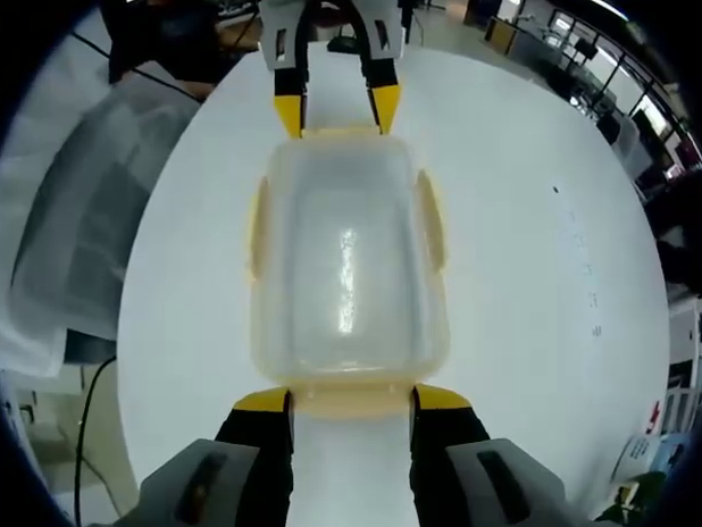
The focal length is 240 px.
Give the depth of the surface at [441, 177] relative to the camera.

approximately 24.2 cm

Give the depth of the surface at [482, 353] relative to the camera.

approximately 17.8 cm

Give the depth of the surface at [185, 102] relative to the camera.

approximately 30.0 cm

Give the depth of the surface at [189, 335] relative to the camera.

approximately 18.1 cm

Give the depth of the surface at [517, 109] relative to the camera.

approximately 32.8 cm

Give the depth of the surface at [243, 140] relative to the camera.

approximately 26.6 cm

